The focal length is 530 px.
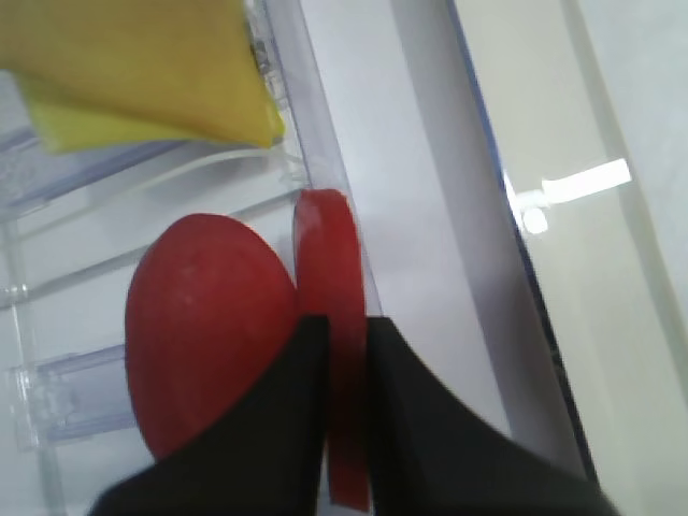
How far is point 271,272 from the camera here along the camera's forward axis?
0.17 meters

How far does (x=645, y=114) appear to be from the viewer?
0.15 metres

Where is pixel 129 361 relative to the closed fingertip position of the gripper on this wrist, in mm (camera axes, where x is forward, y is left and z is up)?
(3, 52, -2)

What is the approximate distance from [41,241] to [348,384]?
20.7 cm

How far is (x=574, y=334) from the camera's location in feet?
0.52

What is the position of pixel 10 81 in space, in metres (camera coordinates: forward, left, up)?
(0.261, 0.165, 0.075)

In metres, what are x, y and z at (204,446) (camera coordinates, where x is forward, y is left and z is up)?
(0.068, 0.018, -0.027)

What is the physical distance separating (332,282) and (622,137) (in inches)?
4.01

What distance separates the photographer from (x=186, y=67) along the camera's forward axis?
0.16m

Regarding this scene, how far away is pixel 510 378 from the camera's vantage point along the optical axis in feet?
0.55

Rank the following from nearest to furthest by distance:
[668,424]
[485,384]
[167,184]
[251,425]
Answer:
[251,425] → [668,424] → [485,384] → [167,184]

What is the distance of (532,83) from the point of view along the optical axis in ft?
0.54

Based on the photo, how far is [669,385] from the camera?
149mm

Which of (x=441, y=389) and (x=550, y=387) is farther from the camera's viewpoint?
(x=550, y=387)

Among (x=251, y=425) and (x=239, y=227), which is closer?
(x=251, y=425)

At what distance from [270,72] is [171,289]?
3.94 inches

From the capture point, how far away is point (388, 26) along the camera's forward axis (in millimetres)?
186

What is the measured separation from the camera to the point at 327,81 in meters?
0.20

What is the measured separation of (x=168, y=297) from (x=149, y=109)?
0.174 ft

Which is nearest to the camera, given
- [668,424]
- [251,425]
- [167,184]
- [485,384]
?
[251,425]

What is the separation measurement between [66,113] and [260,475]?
0.11 meters

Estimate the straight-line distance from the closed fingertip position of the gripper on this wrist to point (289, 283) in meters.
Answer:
0.07

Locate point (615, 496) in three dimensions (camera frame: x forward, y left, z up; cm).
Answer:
(15.3, -7.8, -7.6)

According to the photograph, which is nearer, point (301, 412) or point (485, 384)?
point (301, 412)

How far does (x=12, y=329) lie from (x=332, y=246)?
0.22 meters

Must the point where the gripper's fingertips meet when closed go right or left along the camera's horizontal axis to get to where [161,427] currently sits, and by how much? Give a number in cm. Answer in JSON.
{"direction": "left", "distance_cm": 4.4}

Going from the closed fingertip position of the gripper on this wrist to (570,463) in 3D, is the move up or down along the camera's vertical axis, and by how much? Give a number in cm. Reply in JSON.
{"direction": "down", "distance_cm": 4.2}
